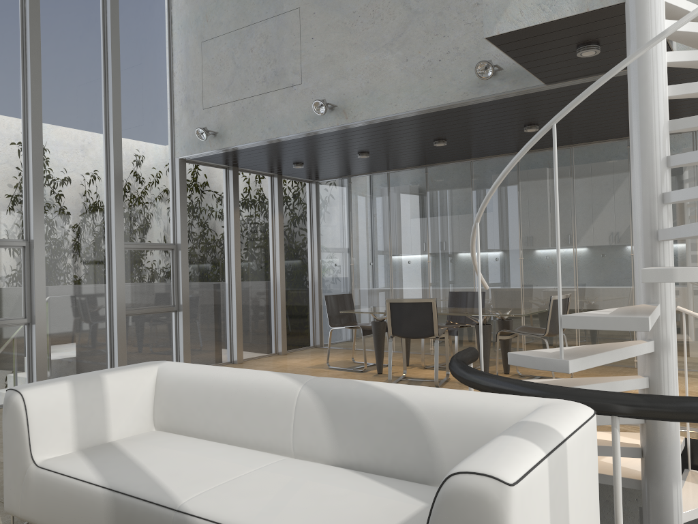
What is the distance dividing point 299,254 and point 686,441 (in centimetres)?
635

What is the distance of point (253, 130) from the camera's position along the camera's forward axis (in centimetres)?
680

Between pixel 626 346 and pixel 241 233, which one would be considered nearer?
pixel 626 346

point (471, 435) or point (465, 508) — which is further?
point (471, 435)

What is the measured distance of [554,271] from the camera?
7610 mm

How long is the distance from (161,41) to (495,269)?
5159mm

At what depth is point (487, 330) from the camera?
20.7ft

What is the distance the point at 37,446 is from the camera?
285cm

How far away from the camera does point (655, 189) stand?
3.28 m

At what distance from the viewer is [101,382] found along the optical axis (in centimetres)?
320

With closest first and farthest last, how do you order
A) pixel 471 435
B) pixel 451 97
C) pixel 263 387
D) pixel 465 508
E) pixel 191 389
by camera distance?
1. pixel 465 508
2. pixel 471 435
3. pixel 263 387
4. pixel 191 389
5. pixel 451 97

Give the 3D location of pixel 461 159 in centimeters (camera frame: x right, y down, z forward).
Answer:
(153, -139, 824)

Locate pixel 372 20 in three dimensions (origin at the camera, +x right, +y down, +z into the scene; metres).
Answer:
(0.23, -2.35, 5.88)

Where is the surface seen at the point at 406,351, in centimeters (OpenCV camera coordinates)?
(73, 112, 762)

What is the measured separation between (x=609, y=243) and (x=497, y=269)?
4.71ft

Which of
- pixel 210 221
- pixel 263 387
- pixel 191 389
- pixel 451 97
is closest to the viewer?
pixel 263 387

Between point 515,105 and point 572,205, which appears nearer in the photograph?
point 515,105

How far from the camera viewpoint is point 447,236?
8.44 meters

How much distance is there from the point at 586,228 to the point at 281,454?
5728 millimetres

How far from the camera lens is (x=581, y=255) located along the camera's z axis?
24.4ft

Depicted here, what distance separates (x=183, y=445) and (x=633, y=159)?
2.85 metres

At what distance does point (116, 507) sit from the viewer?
2.42 m

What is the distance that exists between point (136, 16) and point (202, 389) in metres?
5.69
